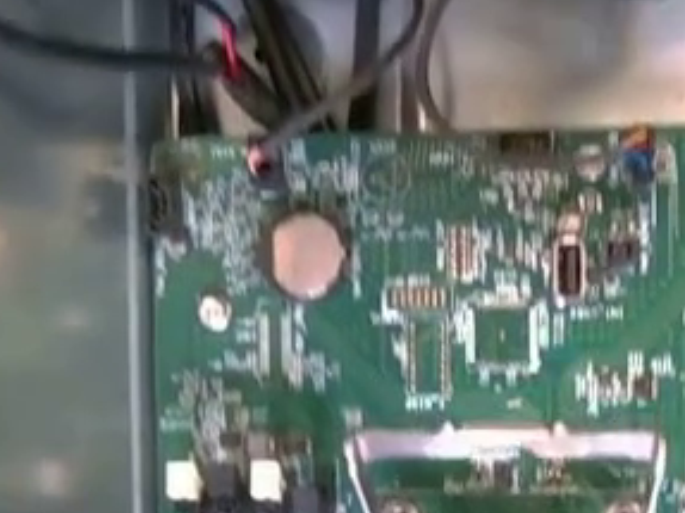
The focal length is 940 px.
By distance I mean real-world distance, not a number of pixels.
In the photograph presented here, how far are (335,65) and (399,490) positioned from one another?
114 mm

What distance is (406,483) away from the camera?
0.754ft

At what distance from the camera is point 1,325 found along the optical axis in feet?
0.604

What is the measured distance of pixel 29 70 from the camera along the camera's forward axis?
0.198m

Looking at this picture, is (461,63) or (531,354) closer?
(531,354)

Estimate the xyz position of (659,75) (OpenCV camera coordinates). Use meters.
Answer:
(0.081, -0.047, 0.239)

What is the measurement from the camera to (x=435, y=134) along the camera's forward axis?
23.6 centimetres

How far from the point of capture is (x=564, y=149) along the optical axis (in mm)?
229

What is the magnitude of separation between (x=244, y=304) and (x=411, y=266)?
0.142ft

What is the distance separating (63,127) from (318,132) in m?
0.066

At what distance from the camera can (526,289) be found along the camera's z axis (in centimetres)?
22.8

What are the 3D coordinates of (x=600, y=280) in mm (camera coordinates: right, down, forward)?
(63, 6, 224)

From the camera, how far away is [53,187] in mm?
207

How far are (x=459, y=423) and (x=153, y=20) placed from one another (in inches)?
5.04

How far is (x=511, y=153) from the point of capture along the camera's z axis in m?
0.231

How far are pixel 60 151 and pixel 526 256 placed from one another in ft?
0.352

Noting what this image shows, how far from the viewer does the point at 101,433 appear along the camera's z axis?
223 mm

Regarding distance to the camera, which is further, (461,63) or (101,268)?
(461,63)

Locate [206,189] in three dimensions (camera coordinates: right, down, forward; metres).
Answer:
(-0.033, -0.016, 0.246)

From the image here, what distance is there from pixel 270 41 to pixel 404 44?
39 millimetres
